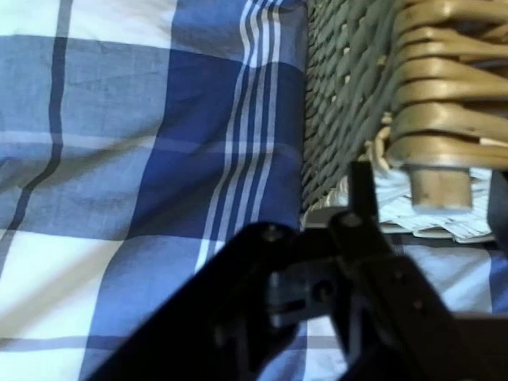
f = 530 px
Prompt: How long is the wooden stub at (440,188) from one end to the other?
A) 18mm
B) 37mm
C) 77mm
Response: A) 18mm

